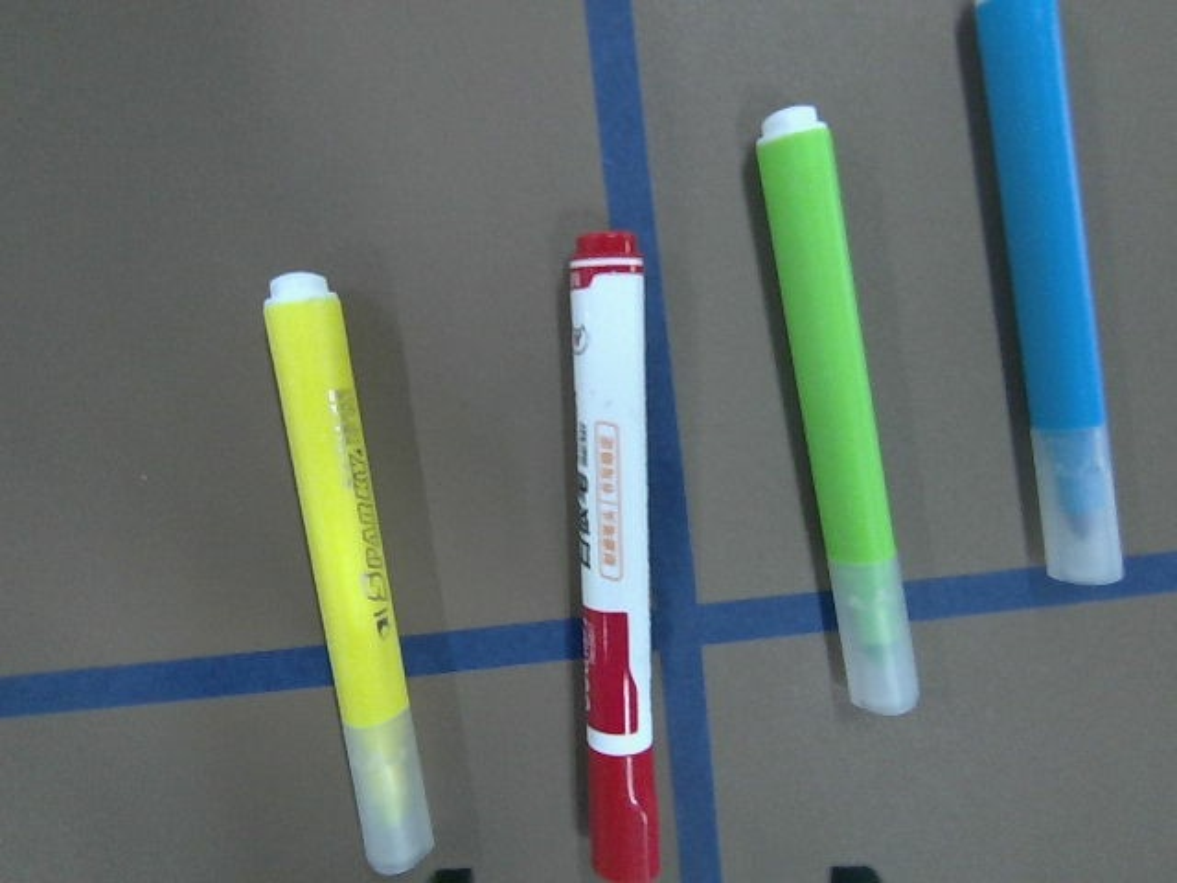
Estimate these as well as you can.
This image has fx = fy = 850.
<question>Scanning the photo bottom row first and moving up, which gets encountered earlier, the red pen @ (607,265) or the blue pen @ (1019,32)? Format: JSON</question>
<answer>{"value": "the red pen"}</answer>
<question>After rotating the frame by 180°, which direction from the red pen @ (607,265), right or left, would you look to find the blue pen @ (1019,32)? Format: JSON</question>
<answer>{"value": "left"}</answer>
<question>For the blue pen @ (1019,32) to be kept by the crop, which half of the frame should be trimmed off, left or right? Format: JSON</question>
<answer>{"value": "left"}</answer>
